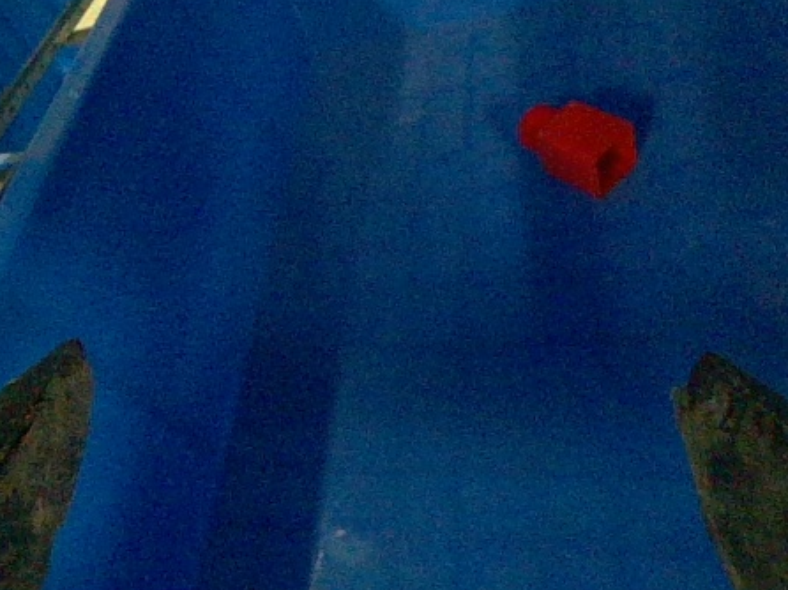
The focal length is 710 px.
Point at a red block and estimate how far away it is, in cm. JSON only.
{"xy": [580, 149], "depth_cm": 36.3}
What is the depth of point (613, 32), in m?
0.449
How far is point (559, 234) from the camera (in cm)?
37.4
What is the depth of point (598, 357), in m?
0.327
